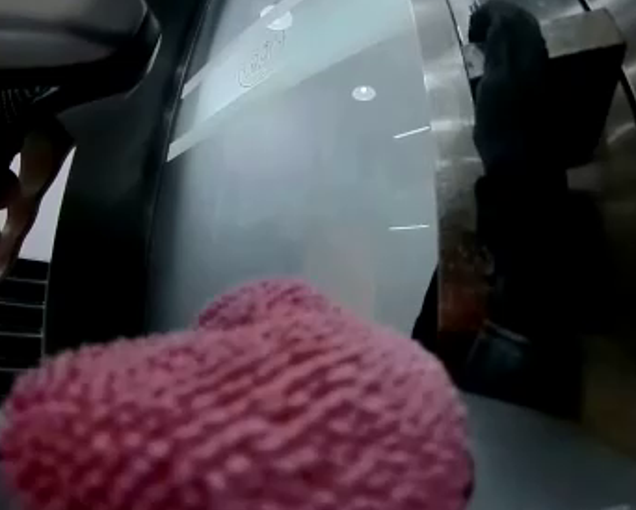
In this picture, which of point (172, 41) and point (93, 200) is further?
point (172, 41)

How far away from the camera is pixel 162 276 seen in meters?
0.580

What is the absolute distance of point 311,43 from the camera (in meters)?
0.345

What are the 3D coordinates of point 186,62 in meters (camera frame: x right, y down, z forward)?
(-0.402, -0.584, 0.684)

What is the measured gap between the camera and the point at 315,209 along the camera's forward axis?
31.1 centimetres

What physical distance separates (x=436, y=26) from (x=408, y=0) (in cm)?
19.8

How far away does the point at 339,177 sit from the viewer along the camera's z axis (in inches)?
11.52

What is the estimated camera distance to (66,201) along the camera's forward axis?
0.534 meters

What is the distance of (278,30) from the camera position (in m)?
0.406

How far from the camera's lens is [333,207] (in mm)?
294

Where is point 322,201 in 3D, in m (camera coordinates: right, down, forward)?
(0.005, -0.058, 0.305)

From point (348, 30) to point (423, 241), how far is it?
0.294 meters

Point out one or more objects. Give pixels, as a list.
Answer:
- cloth [250, 460]

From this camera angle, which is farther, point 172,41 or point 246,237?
point 172,41

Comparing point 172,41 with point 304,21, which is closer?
point 304,21

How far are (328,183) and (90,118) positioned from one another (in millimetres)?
722

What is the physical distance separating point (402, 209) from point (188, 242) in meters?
0.425

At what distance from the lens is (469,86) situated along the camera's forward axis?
12.2 centimetres
